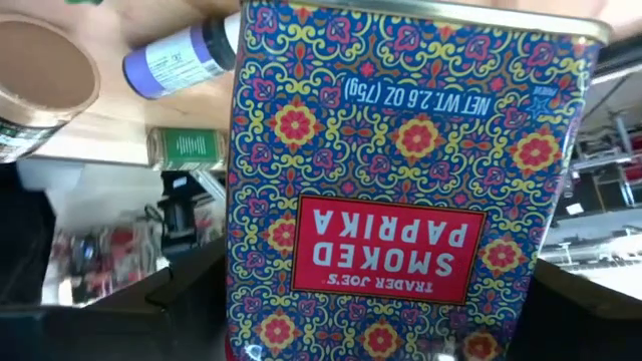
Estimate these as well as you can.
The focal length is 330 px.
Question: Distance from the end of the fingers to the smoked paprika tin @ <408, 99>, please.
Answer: approx. 2.5 inches

